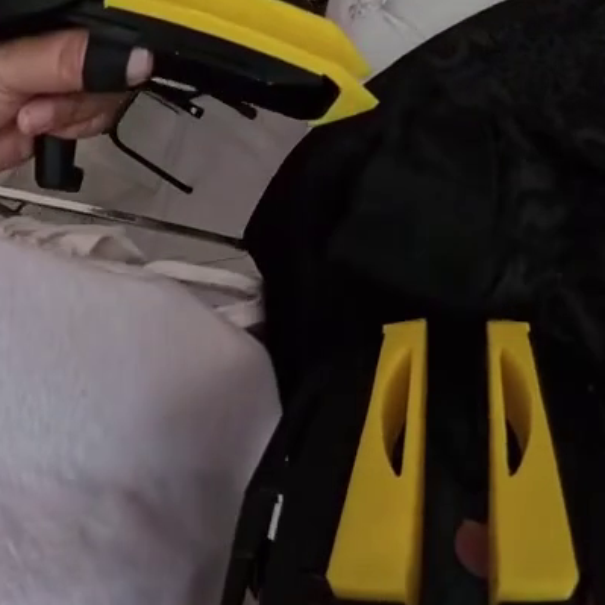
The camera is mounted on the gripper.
distance camera the spot at (x=372, y=225)
(Unit: mm)
Answer:
259
Please compute the straight-line distance between the spot at (x=300, y=235) and the spot at (x=372, y=225). (Unit: mm)
Answer:
55
I'm trying to tell which is farther from the camera, the spot at (x=364, y=158) or the spot at (x=584, y=137).
Answer:
spot at (x=364, y=158)
How far is the spot at (x=276, y=210) from me, looking through this camera, in mm?
Answer:
315
